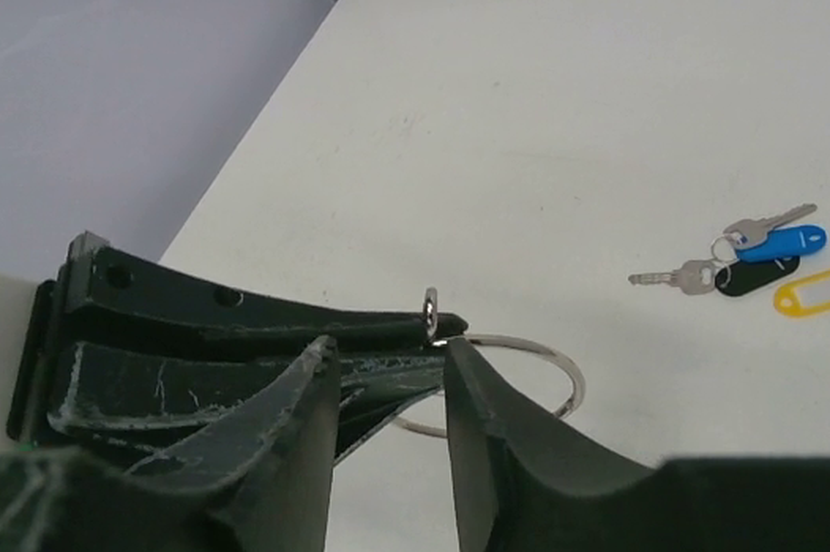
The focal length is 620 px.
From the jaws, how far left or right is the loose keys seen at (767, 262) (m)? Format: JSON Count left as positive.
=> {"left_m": -0.224}
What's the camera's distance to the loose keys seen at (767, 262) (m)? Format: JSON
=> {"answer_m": 0.368}
